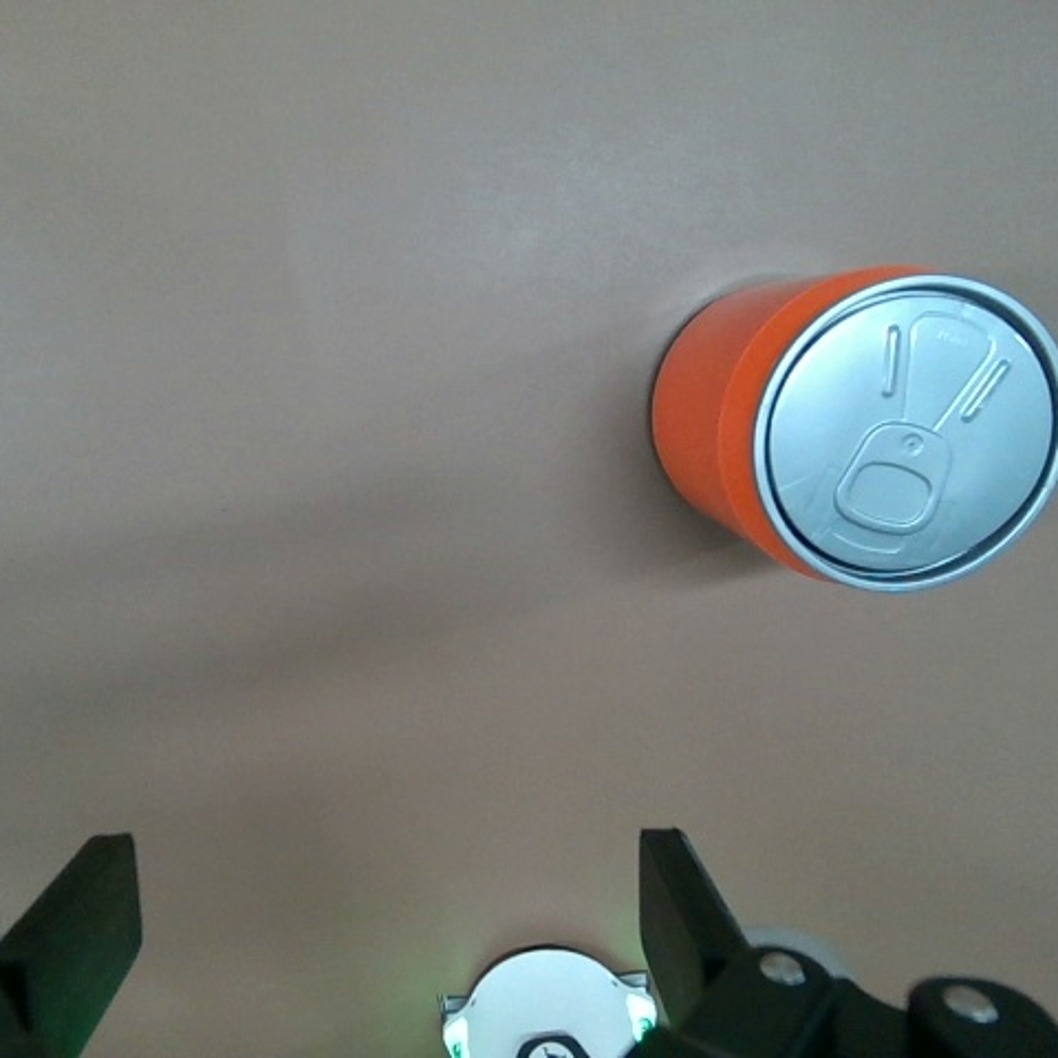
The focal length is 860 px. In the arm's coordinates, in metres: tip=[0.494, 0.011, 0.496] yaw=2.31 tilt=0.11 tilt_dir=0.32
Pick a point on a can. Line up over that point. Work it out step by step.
Can: pixel (871, 430)
Going straight down, the gripper lands at: (453, 472)
Offset right in the picture ≈ 0.220 m
Offset up in the picture ≈ 0.050 m
Picture right, in the arm's axes = (cos(yaw), sin(yaw)) = (cos(2.31), sin(2.31)) = (-0.674, 0.739)
Picture up, in the arm's axes = (-sin(yaw), cos(yaw)) = (-0.739, -0.674)
Move = offset right × picture right + offset up × picture up = 0.220 × (-0.674, 0.739) + 0.050 × (-0.739, -0.674) = (-0.185, 0.129) m
New position = tip + move = (0.494, 0.011) + (-0.185, 0.129) = (0.309, 0.140) m
Distance to move = √((-0.185)² + 0.129²) = 0.226 m
Lined up before the move (within 0.02 m)? 0.226 ≥ 0.02, so no
